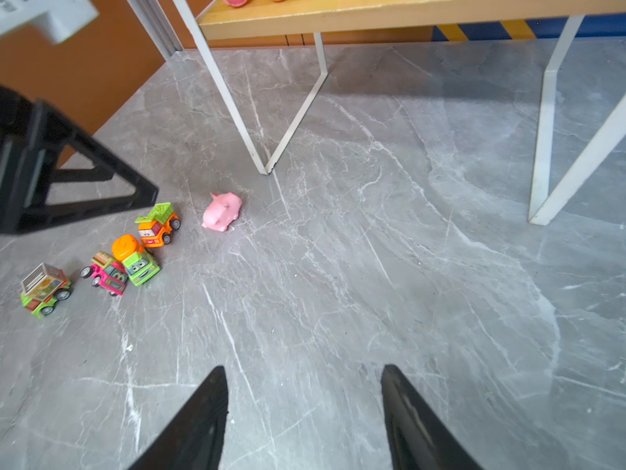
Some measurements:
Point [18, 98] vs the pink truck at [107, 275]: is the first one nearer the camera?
Yes.
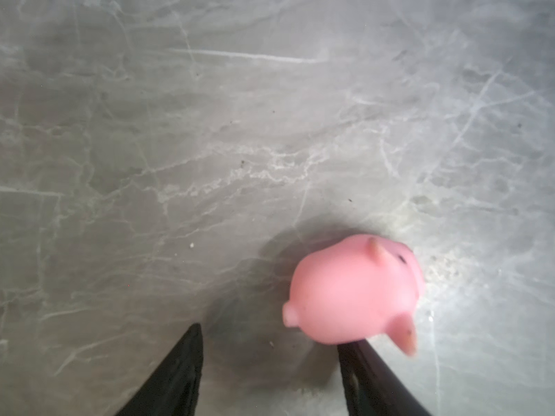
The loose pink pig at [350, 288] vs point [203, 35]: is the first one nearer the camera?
Yes.
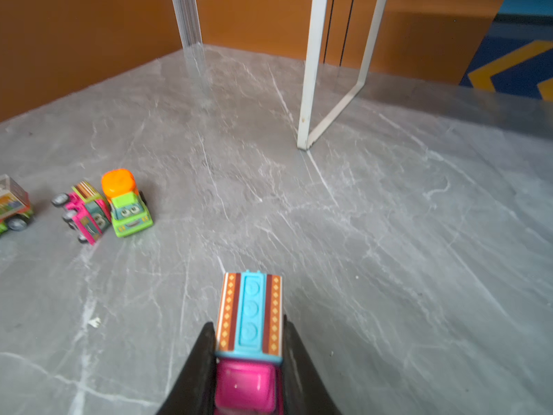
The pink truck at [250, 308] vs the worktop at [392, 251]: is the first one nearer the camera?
Yes.
